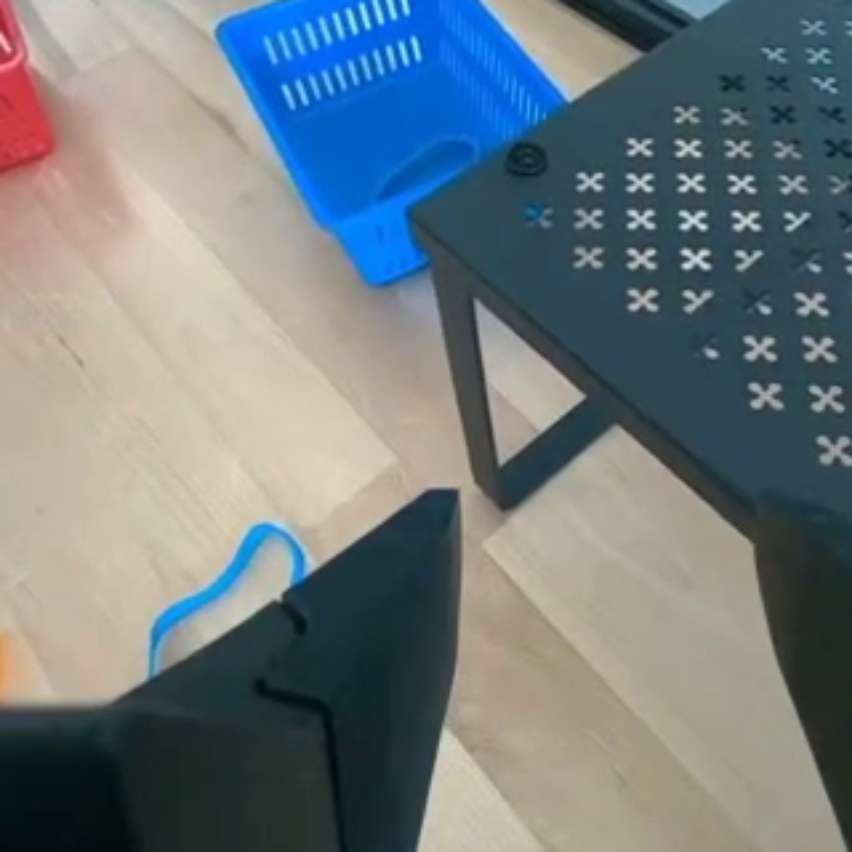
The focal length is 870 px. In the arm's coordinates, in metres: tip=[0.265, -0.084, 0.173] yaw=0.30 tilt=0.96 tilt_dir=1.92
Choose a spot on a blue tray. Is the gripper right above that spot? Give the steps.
Blue tray: pixel (390, 91)
Where the gripper would land: (622, 783)
Offset right in the image ≈ -0.102 m
Offset up in the image ≈ 0.330 m
Image right, in the arm's axes = (cos(yaw), sin(yaw)) = (cos(0.30), sin(0.30)) = (0.955, 0.296)
Image up, in the arm's axes = (-sin(yaw), cos(yaw)) = (-0.296, 0.955)
Move = offset right · image right + offset up · image up = -0.102 · (0.955, 0.296) + 0.330 · (-0.296, 0.955) = (-0.195, 0.285) m
New position = tip + move = (0.265, -0.084) + (-0.195, 0.285) = (0.070, 0.201) m
Distance to move = √((-0.195)² + 0.285²) = 0.345 m
Lined up (within 0.02 m)? 0.345 ≥ 0.02, so no
